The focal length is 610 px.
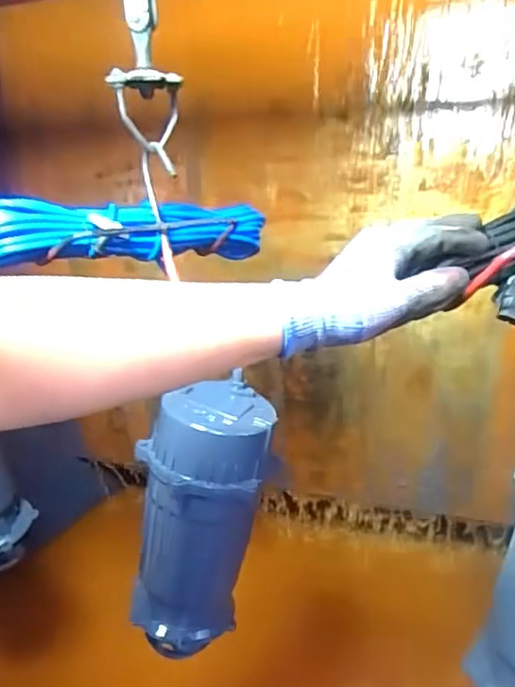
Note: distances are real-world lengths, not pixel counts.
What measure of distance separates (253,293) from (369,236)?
0.110 meters

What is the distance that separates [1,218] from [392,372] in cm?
98.6

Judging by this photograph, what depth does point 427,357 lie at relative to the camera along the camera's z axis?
4.533ft

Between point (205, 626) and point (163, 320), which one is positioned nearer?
point (163, 320)

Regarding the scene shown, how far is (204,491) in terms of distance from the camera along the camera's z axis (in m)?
0.665

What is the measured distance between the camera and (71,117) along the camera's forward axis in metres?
1.654

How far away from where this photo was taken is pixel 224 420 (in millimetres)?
679

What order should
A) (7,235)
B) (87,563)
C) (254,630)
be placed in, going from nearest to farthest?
(7,235) < (254,630) < (87,563)

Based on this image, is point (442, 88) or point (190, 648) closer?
point (190, 648)

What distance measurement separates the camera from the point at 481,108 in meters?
1.254

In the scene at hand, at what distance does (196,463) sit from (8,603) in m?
1.160

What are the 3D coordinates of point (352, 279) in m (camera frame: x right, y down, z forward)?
(0.077, -0.046, 0.489)

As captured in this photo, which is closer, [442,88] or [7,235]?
[7,235]

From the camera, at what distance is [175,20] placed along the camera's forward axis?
148.9cm

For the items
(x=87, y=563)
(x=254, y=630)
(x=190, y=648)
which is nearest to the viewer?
(x=190, y=648)

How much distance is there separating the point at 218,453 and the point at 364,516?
1096 mm

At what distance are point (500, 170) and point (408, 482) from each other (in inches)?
29.43

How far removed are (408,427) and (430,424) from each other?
0.178 feet

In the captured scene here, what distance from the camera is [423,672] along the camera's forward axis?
1187mm

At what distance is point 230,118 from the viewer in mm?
1396

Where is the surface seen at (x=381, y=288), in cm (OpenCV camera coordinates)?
(9.9, -3.8, 48.2)

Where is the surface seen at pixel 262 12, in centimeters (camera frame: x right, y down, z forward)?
(1.7, -68.6, 139.8)

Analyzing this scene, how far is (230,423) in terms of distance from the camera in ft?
2.220
